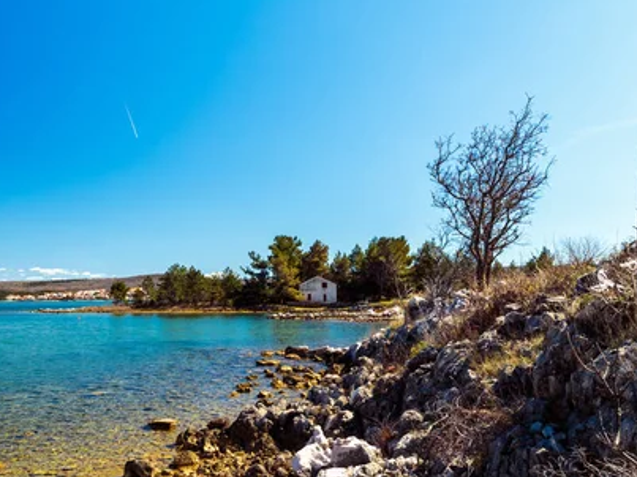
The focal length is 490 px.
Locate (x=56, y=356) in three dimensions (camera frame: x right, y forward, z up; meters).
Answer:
(-14.94, 26.70, -6.74)

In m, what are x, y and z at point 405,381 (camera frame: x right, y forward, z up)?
(1.83, 10.80, -3.08)

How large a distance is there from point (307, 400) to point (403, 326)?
5.02m

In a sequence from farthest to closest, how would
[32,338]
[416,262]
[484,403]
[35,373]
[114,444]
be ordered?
[416,262], [32,338], [35,373], [114,444], [484,403]

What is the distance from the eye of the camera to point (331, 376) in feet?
61.7

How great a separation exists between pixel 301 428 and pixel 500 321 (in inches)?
184

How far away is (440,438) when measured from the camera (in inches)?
278

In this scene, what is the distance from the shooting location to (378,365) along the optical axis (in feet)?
54.0

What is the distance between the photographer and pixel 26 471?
908 cm

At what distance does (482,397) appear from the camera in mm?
7679

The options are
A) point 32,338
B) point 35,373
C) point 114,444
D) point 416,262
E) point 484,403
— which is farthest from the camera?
point 416,262

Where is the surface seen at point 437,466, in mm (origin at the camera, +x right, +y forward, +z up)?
(1497, 6517, -2931)

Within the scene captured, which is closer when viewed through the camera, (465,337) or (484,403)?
(484,403)

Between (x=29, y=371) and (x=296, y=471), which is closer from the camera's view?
(x=296, y=471)

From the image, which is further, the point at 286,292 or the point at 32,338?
the point at 286,292

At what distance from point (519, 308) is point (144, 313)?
7290 centimetres

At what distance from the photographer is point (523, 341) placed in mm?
8747

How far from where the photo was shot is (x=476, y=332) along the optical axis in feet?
38.2

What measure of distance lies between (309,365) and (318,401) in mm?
9914

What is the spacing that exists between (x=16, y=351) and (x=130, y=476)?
83.8ft

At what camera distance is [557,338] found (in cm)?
701

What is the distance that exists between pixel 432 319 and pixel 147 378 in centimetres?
1158

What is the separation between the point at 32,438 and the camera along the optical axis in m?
11.1
